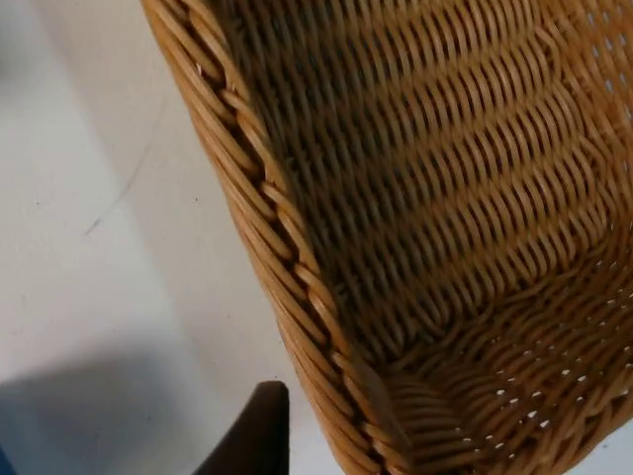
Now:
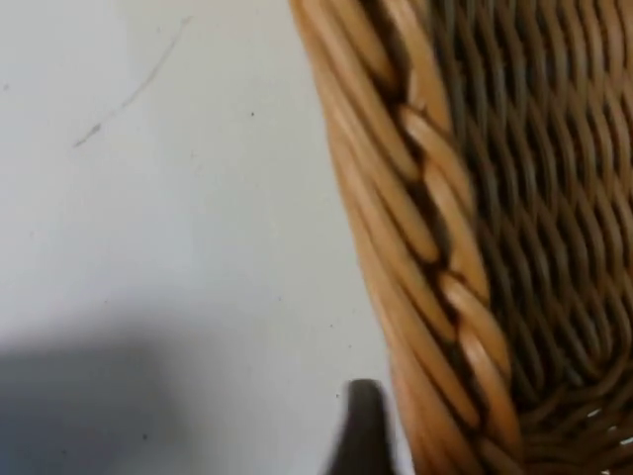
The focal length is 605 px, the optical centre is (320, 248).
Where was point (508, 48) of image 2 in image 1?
[359, 138]
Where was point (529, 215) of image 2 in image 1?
[390, 242]
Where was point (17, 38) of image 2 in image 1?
[41, 171]
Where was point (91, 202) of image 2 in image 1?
[99, 268]
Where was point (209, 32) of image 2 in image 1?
[163, 151]
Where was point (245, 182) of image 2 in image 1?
[198, 243]
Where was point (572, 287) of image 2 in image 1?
[426, 286]
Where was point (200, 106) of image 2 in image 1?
[163, 198]
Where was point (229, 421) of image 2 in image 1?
[205, 403]
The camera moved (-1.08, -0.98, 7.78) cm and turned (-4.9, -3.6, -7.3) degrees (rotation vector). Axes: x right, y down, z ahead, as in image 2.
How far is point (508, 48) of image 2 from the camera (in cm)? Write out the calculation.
In image 1: (359, 138)
Lens distortion: small
Without the rotation = (359, 138) rotated by (4.9, 3.6, 7.3) degrees = (416, 91)
Disparity in x = 416 - 508 = -92 px
Pixels from centre = 416 - 320 = 96 px
Depth = (focal length * move right - pixels from centre * move ahead) / disparity = (605 * (-1.08) - 96 * 7.78) / (-92) = (-653.4 - 746.88) / (-92) = -1400.28 / (-92) = 15.2 cm
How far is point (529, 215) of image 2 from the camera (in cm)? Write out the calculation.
In image 1: (390, 242)
Lens distortion: small
Without the rotation = (390, 242) rotated by (4.9, 3.6, 7.3) degrees = (433, 201)
Disparity in x = 433 - 529 = -96 px
Pixels from centre = 433 - 320 = 113 px
Depth = (focal length * move right - pixels from centre * move ahead) / disparity = (605 * (-1.08) - 113 * 7.78) / (-96) = (-653.4 - 879.14) / (-96) = -1532.54 / (-96) = 16.0 cm
